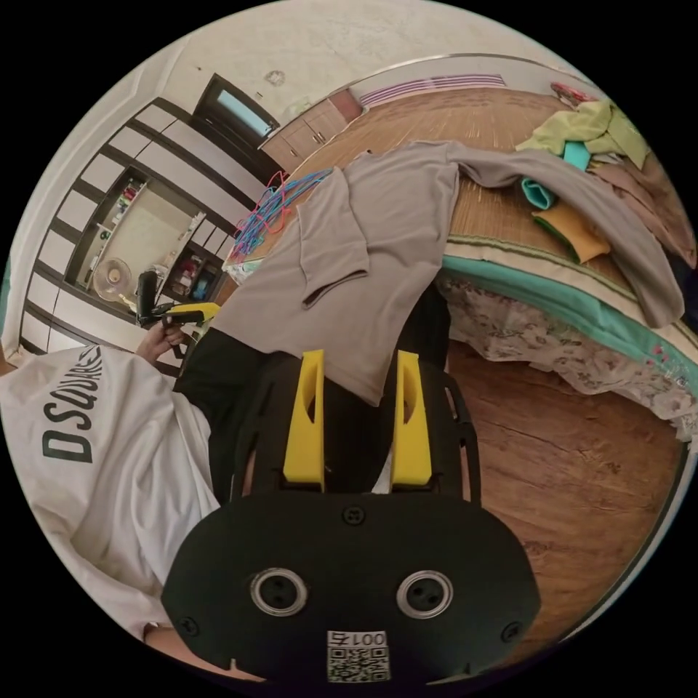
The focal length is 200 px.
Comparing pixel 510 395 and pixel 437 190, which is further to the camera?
pixel 510 395

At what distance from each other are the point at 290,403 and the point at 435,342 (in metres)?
0.27

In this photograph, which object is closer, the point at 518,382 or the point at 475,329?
the point at 475,329

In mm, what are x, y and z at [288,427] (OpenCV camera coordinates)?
(-24, 27, 74)

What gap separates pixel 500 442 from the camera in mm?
548

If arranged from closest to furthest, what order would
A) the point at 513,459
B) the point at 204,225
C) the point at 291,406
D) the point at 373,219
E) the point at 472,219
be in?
the point at 291,406
the point at 472,219
the point at 373,219
the point at 513,459
the point at 204,225

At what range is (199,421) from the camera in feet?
0.73

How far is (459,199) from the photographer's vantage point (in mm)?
252

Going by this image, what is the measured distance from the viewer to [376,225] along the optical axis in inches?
11.64

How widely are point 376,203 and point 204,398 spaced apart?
45.9 cm

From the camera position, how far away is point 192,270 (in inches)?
89.65

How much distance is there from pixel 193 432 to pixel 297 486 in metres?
0.23

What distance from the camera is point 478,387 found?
2.113ft

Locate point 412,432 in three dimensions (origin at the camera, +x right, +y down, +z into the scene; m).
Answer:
(0.023, 0.028, 0.072)

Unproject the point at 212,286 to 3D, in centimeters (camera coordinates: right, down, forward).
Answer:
(-204.0, -102.7, 250.4)

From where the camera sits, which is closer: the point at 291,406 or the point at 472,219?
the point at 291,406

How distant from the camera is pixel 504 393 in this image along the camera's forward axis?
0.59m

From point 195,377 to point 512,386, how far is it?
2.902 feet

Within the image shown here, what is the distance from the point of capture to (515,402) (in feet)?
1.83

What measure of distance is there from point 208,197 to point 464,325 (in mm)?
3421

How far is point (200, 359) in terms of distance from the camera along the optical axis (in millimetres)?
322

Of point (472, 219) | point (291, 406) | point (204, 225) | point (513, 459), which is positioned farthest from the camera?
point (204, 225)

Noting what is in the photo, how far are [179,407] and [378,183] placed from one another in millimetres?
561
